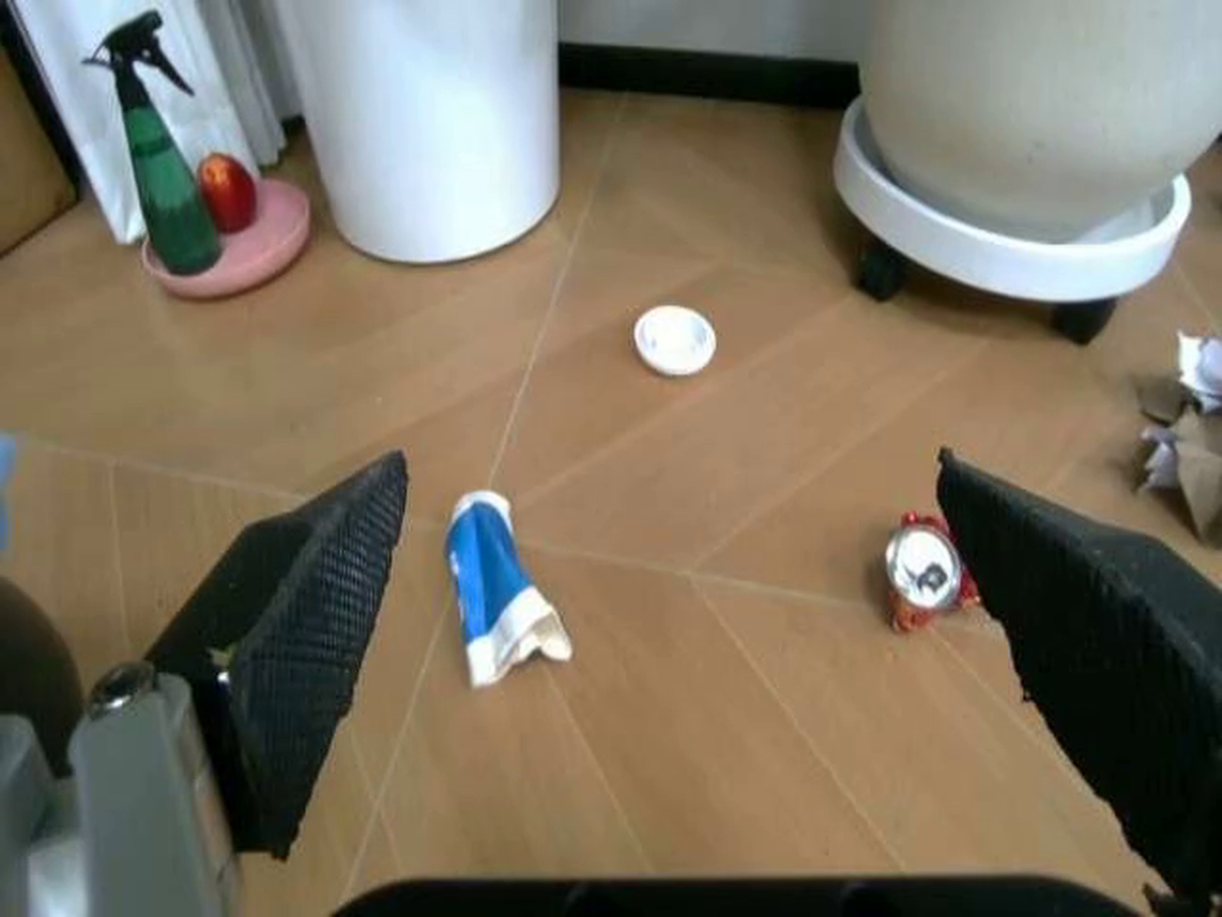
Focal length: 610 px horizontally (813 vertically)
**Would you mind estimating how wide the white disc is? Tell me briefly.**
Probably around 0.094 m.

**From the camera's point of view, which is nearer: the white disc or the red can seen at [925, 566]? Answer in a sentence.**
The red can is closer to the camera.

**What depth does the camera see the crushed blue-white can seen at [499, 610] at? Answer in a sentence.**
It's 0.475 m away.

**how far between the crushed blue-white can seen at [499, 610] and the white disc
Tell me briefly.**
About 0.339 m apart.

